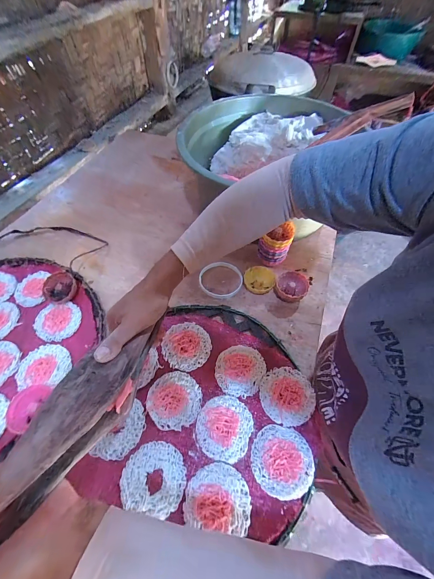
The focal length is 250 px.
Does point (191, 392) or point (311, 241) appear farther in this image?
point (311, 241)

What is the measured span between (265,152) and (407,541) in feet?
2.150

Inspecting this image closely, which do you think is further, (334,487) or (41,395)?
(334,487)

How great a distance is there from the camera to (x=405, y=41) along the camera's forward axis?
4.884 ft

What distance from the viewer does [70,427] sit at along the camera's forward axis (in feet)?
0.734

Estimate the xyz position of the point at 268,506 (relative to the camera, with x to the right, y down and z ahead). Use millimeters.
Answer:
(62, 265, 302)

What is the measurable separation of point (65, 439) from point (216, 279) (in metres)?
0.364

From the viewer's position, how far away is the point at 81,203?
2.091 ft

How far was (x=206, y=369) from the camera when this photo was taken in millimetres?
400

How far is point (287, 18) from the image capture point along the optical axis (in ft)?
4.760

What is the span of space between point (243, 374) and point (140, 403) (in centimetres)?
16.0

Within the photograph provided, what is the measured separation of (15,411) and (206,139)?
66.5cm

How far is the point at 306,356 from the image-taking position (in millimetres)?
421

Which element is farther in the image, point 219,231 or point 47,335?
point 47,335

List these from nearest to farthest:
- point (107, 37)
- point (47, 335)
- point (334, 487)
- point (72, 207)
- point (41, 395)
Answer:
point (41, 395), point (47, 335), point (334, 487), point (72, 207), point (107, 37)

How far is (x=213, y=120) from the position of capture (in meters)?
0.612

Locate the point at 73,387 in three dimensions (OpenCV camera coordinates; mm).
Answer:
(-142, 96, 245)

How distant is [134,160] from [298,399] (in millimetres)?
768

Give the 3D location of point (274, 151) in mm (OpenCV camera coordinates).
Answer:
(139, -332, 598)

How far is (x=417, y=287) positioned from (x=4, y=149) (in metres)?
0.919

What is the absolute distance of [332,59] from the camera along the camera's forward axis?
1.549 metres

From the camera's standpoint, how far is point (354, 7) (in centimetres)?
144.4

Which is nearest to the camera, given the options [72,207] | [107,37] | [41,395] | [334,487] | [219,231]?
[219,231]
